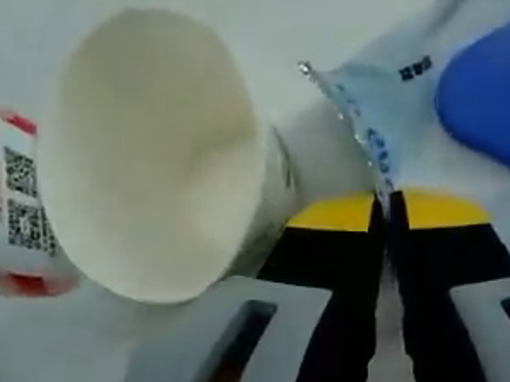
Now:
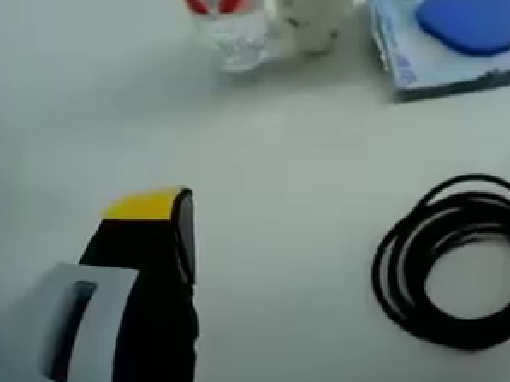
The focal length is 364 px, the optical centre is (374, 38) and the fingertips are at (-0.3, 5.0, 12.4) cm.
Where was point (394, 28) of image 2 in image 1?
[392, 157]
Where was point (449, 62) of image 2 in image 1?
out of view
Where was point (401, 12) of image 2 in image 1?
[402, 114]
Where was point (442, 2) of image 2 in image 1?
[482, 60]
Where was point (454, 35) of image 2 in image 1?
out of view
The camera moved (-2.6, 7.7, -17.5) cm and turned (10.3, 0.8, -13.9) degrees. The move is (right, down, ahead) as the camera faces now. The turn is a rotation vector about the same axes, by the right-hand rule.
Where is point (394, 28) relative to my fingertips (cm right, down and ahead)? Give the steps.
Match in image 1: (392, 157)
Lens distortion: small
Without the rotation = (392, 157) rotated by (-10.3, -0.8, 13.9) degrees = (348, 234)
Parallax in y = 234 - 28 = 206 px
Pixels from centre = 234 - 38 = 196 px
Depth = (focal length * move down - pixels from centre * move ahead) / parallax = (364 * 7.7 - 196 * (-17.5)) / 206 = (2802.8 - (-3430)) / 206 = 6232.8 / 206 = 30.3 cm
Right of the camera = (x - centre x) * depth / focal length = (394 - 374) * 30.3 / 364 = 1.7 cm
Down from the camera = (y - centre y) * depth / focal length = (28 - 38) * 30.3 / 364 = -0.8 cm
From the fingertips = (right, down, depth) - fingertips = (1.7, -0.8, 30.3) - (-0.3, 5.0, 12.4) = (2.0, -5.8, 17.9) cm
Between the fingers? no
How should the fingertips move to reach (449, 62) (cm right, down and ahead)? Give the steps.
Match in image 1: out of view, so can't triangulate
Depth by eye ≈ 28.5 cm
Right of the camera = (x - centre x) * depth / focal length = (449 - 374) * 28.5 / 364 = 5.9 cm
Down from the camera = (y - centre y) * depth / focal length = (62 - 38) * 28.5 / 364 = 1.9 cm
From the fingertips = (right, down, depth) - fingertips = (5.9, 1.9, 28.5) - (-0.3, 5.0, 12.4) = (6.2, -3.1, 16.1) cm
Between the fingers? no
